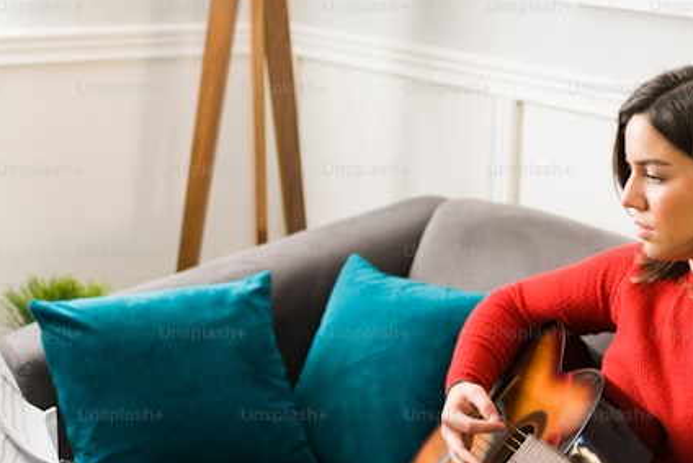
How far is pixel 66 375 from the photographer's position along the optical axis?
2391 millimetres

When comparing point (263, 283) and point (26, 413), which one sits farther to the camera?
point (263, 283)

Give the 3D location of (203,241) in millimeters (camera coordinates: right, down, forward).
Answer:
(-330, 23, 3517)

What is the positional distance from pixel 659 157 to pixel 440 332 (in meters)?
0.63

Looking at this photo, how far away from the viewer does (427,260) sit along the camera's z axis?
8.88ft

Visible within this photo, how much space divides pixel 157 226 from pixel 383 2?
727mm

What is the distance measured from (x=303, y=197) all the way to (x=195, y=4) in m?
0.51

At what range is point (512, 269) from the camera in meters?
2.52

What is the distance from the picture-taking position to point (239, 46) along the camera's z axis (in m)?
3.47

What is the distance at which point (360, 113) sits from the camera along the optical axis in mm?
3338

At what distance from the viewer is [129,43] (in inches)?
131

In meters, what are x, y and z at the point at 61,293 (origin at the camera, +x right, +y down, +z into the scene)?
(-0.54, 0.12, 2.90)

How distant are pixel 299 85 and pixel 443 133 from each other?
0.55 metres

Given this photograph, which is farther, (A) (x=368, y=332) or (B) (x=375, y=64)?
(B) (x=375, y=64)

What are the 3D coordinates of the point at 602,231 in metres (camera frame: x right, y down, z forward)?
(0.41, 0.00, 2.45)

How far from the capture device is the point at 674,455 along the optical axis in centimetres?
189

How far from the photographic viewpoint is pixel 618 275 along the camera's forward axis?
2.07m

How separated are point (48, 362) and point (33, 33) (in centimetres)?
101

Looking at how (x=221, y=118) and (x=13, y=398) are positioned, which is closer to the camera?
(x=13, y=398)

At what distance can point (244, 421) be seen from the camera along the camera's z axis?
2420mm

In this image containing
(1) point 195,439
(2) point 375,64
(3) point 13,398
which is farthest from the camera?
(2) point 375,64

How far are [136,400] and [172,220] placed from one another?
1134 mm

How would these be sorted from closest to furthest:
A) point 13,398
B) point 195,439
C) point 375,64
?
point 13,398 < point 195,439 < point 375,64
